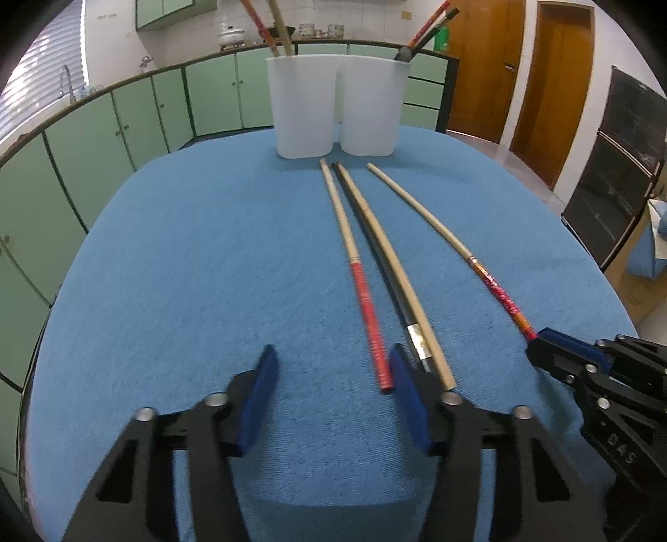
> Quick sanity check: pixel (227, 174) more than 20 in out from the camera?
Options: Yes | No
No
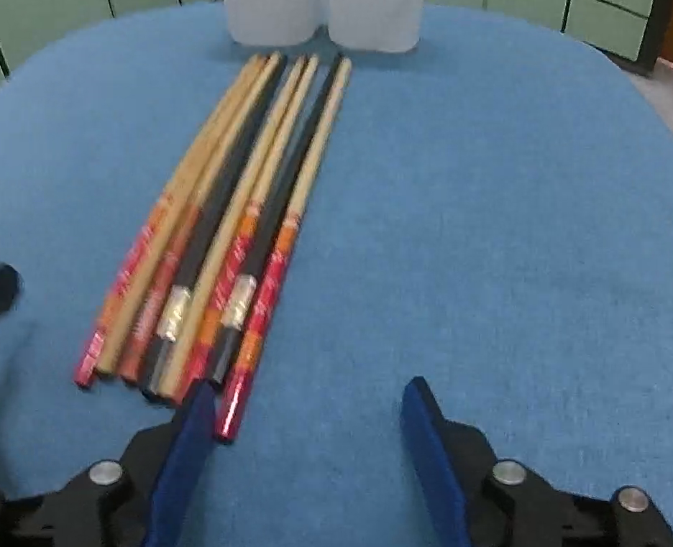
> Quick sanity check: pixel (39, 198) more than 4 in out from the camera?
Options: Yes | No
Yes
